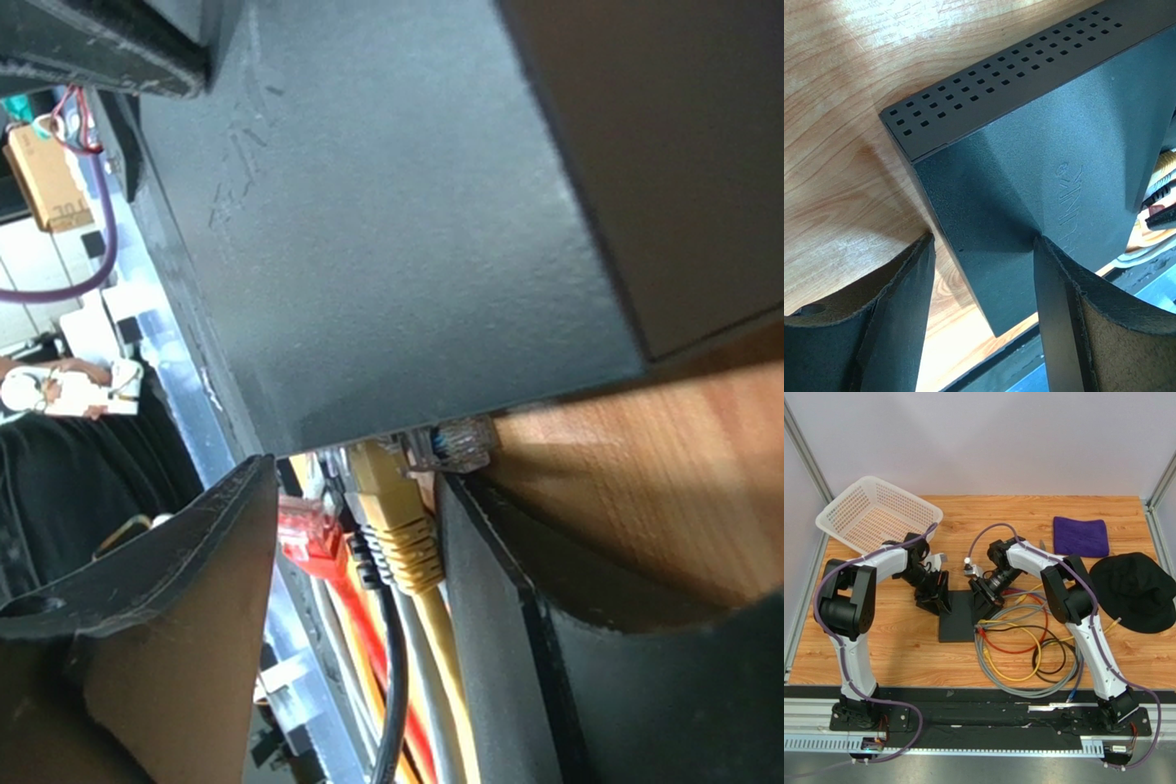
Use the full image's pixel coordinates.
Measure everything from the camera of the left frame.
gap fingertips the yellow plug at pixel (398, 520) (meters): 0.017
